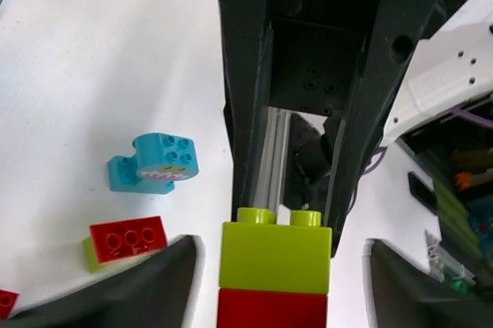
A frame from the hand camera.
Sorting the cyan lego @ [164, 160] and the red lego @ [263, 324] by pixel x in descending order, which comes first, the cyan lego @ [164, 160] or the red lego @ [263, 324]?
The red lego.

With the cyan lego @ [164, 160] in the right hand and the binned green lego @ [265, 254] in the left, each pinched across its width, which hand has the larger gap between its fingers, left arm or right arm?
Right arm.

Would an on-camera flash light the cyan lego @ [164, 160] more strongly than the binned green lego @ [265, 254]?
No.

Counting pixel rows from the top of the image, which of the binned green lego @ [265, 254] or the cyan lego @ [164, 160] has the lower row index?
The cyan lego.

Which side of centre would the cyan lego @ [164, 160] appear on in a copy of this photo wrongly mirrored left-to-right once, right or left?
Right.

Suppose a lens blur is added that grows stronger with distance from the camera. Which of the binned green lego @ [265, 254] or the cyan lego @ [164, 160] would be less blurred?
The binned green lego.

